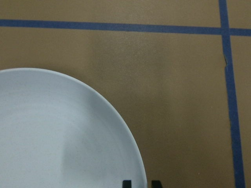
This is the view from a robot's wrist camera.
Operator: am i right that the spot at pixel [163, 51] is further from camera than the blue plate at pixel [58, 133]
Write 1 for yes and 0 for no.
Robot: 1
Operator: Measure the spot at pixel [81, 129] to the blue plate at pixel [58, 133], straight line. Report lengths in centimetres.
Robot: roughly 2.4 centimetres
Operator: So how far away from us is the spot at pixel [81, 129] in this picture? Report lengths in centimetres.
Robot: roughly 18.2 centimetres
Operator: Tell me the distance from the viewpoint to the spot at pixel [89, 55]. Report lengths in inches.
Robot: roughly 8.2 inches
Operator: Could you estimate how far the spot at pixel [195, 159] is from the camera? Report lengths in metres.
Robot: roughly 0.182 metres
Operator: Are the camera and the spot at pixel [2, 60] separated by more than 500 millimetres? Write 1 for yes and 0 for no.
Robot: 0
